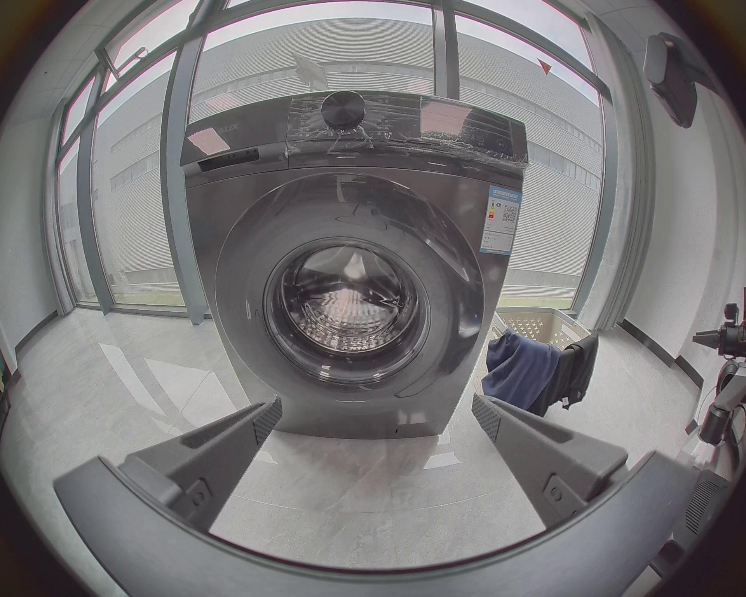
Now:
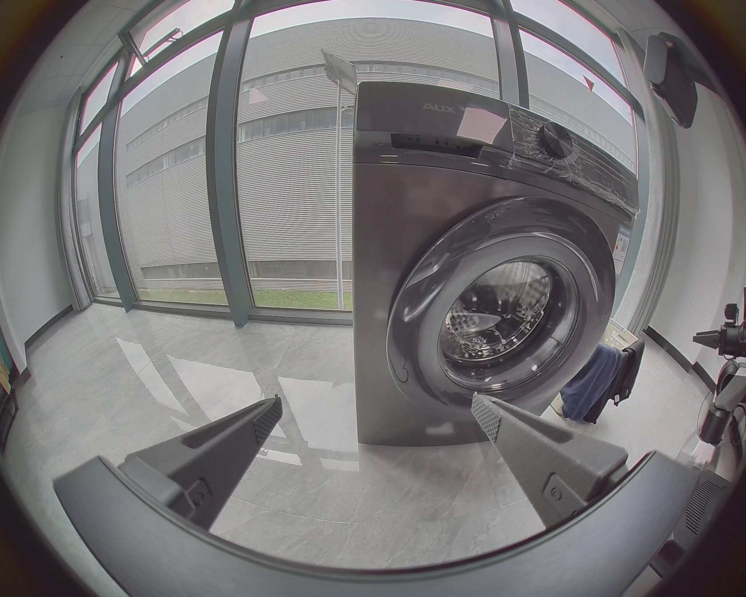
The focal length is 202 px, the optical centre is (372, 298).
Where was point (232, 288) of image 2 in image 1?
[187, 290]
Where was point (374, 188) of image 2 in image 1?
[196, 205]
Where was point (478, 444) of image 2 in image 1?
[384, 441]
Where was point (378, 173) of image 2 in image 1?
[197, 194]
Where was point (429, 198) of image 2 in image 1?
[228, 205]
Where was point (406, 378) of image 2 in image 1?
[252, 360]
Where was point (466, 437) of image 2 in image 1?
[363, 432]
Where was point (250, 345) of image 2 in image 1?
[201, 341]
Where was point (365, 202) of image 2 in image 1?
[193, 216]
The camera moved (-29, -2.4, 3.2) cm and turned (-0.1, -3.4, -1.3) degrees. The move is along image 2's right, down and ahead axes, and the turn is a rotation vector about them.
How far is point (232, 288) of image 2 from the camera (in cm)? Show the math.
Match in image 1: (187, 290)
Lens distortion: too large to triangulate
Depth ~ 100.2 cm
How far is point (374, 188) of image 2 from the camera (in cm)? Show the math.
Match in image 1: (196, 205)
Lens distortion: too large to triangulate
Depth ~ 24.8 cm
